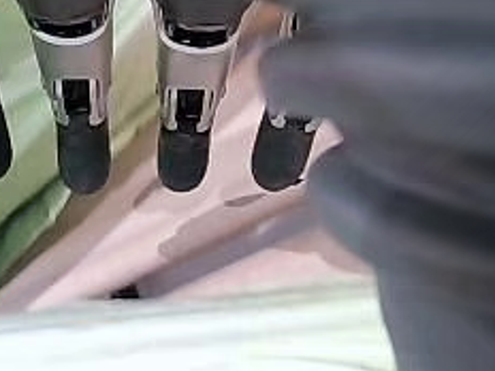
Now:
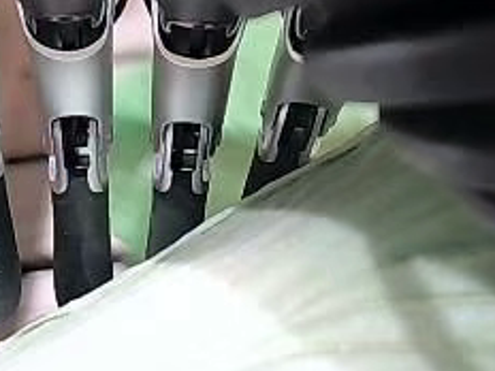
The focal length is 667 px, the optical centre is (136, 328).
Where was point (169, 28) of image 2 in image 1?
on the gripper
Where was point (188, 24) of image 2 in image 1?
on the gripper
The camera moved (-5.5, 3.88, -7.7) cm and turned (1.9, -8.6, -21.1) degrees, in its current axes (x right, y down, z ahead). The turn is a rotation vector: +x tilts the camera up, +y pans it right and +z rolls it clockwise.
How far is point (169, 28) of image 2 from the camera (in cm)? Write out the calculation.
In image 1: it moves with the camera, so can't triangulate
Depth by eye: about 12.0 cm
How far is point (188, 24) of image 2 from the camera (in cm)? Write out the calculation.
In image 1: it moves with the camera, so can't triangulate
Depth by eye: about 11.7 cm
